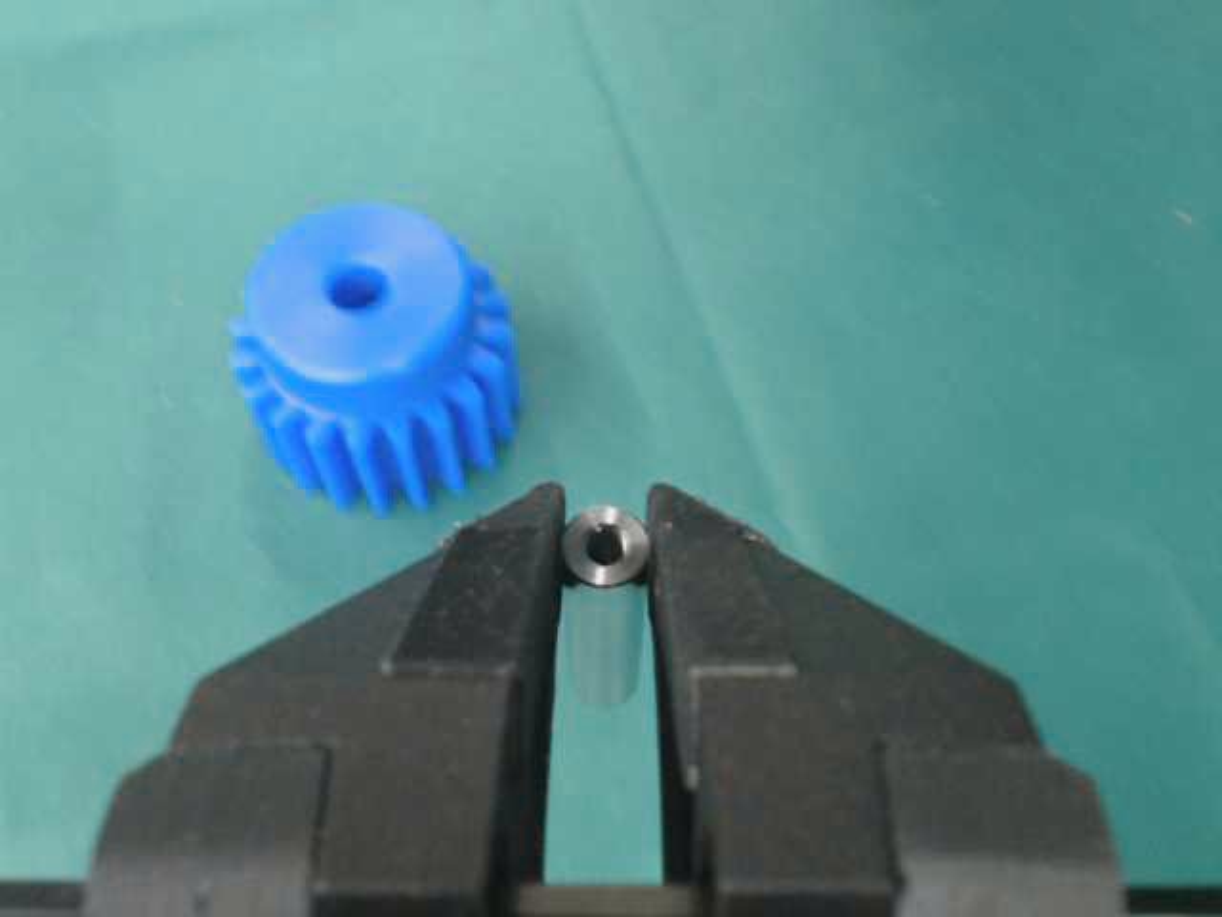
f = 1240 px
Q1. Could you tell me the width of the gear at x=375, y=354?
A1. Around 6.3 cm.

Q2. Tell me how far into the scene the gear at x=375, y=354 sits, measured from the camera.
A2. Around 26.3 cm.

